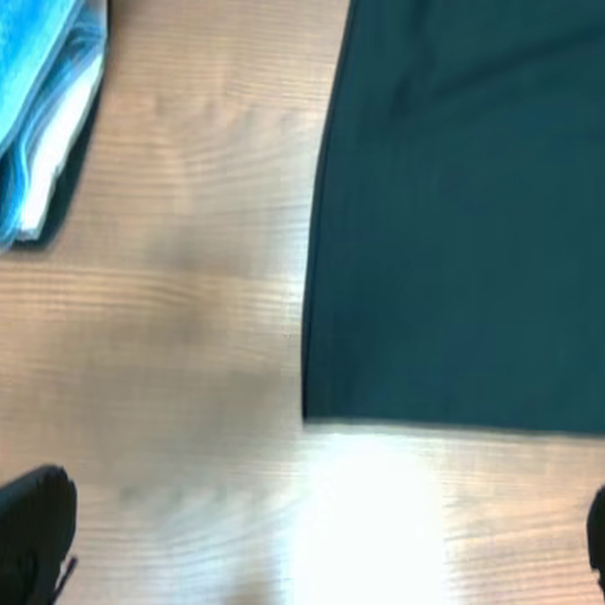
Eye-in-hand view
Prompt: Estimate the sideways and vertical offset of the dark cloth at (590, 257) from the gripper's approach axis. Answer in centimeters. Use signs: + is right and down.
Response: [19.5, 7.9]

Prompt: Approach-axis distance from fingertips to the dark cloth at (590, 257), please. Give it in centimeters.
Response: 31.9

